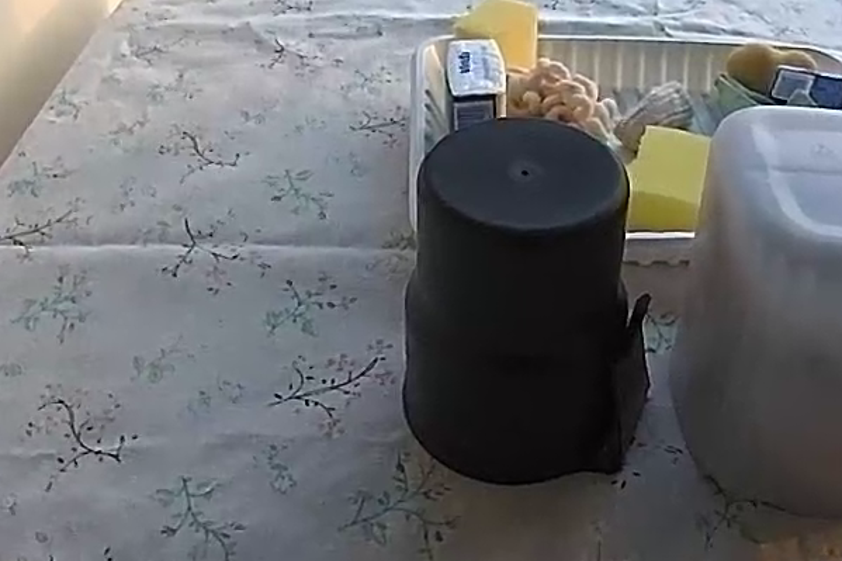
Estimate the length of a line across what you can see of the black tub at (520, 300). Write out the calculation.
Actual size ≈ 13.3 cm
Opposite edges: (525, 120), (525, 482)
Size in the image = 482 - 120 = 362 px
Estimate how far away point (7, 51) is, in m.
0.594
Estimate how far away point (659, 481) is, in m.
0.328
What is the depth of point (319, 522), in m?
0.317
